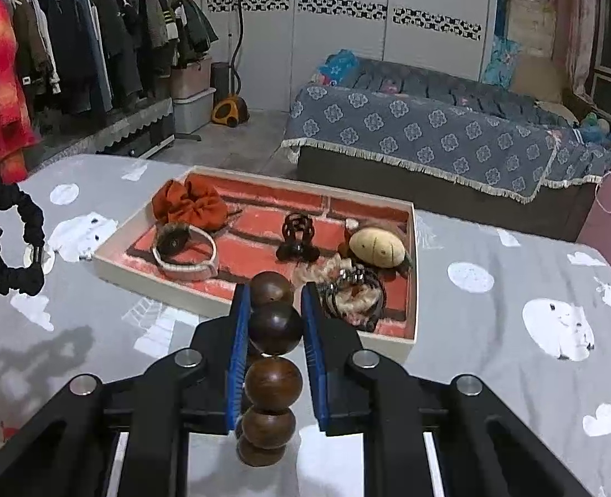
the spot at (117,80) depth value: 5.0 ft
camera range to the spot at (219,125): 9.8 ft
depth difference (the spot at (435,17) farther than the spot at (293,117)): 3.6 ft
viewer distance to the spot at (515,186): 4.6 ft
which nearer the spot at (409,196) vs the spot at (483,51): the spot at (409,196)
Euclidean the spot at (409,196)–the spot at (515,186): 1.8 ft
